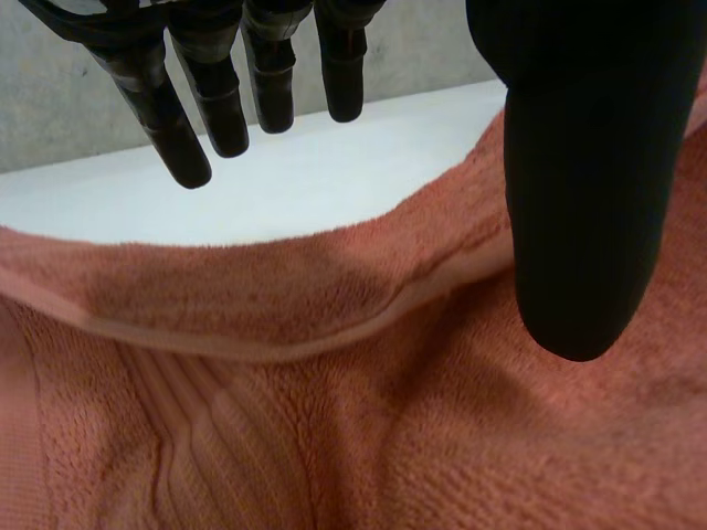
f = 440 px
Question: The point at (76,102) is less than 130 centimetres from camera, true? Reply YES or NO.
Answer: YES

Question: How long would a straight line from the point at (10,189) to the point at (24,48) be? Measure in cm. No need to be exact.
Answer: 18 centimetres

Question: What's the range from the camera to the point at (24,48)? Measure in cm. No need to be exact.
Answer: 51 centimetres

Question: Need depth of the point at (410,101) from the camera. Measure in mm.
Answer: 711 millimetres

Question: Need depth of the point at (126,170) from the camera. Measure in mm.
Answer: 500 millimetres

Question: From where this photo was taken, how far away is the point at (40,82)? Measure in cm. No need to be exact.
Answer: 53 centimetres

